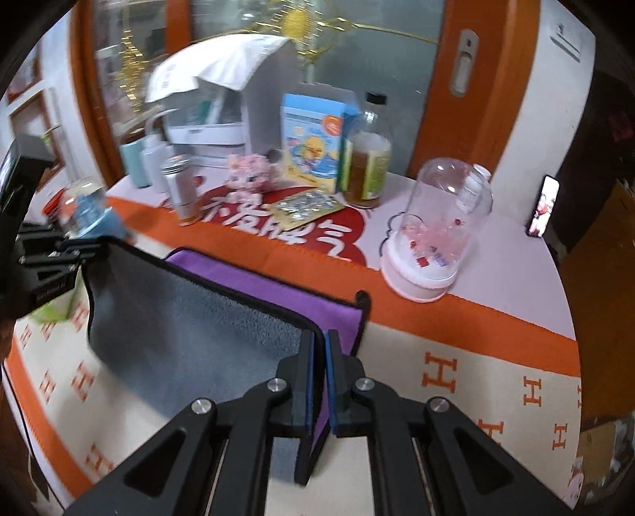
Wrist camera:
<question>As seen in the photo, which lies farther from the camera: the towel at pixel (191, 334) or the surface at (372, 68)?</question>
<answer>the surface at (372, 68)</answer>
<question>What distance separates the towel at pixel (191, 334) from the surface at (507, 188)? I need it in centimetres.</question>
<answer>63.7 cm</answer>
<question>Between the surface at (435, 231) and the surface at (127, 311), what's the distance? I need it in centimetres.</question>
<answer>34.5 cm</answer>
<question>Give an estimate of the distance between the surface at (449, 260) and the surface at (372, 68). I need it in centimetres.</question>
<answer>44.7 cm</answer>
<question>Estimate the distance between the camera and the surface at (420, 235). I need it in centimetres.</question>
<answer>25.6 cm</answer>
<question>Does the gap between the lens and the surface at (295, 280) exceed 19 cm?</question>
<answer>yes</answer>
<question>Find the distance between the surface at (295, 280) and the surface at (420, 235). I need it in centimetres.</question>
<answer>16.2 cm</answer>
